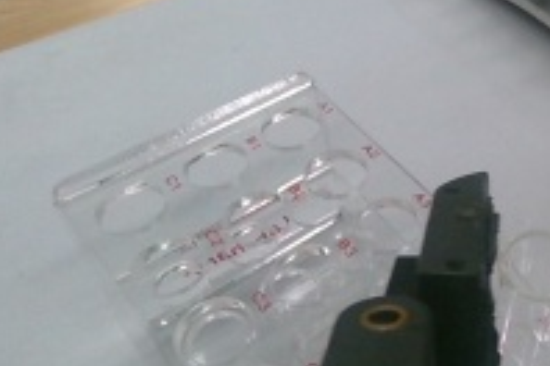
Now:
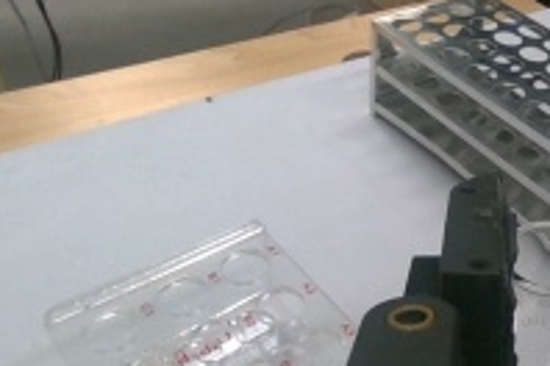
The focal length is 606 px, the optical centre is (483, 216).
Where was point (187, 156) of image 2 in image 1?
[238, 29]
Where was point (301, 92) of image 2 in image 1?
out of view
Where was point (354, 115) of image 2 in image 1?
out of view
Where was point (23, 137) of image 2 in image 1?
[70, 23]
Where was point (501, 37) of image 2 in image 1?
out of view
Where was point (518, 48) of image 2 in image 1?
out of view
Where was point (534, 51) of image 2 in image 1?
out of view
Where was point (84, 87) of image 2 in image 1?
out of view
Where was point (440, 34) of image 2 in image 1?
out of view
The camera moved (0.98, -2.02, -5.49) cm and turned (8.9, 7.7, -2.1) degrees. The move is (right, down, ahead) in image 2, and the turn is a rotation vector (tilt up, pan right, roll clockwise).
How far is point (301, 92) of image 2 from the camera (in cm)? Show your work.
Same point in image 1: out of view, so can't triangulate
Depth ≈ 44.1 cm
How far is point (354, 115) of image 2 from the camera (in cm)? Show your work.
Same point in image 1: out of view, so can't triangulate
Depth ≈ 43.1 cm
